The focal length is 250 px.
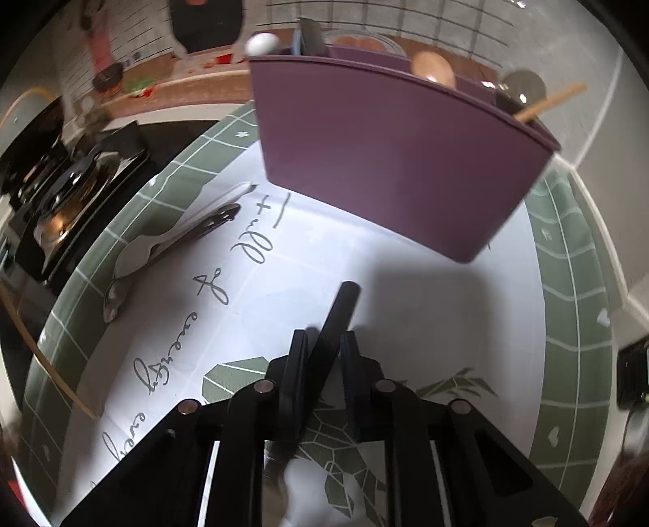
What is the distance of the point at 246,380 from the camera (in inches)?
4.65

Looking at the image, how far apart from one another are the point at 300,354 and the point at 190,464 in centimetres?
6.4

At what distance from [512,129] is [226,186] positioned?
205mm

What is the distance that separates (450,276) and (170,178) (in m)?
0.256

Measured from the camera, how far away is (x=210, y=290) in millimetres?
144

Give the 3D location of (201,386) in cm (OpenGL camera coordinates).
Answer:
(-6.6, -6.0, -11.4)

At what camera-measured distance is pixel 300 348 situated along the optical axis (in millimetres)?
104

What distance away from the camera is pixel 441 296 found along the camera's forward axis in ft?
0.476

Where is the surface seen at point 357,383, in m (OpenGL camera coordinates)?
(0.012, -0.039, -0.083)

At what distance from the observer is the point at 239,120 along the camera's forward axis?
249mm

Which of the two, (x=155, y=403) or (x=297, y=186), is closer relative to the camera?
(x=155, y=403)

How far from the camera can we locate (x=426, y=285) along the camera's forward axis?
14.9 cm

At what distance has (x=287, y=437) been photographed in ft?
0.216

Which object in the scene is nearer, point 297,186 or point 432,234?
point 432,234

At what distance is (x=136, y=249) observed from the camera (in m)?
0.154

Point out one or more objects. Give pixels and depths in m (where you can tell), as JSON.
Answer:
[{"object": "mat", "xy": [568, 324]}, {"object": "black handle", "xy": [339, 320], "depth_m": 0.137}]

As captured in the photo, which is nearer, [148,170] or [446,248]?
[446,248]

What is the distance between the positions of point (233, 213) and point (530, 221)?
28.1 cm
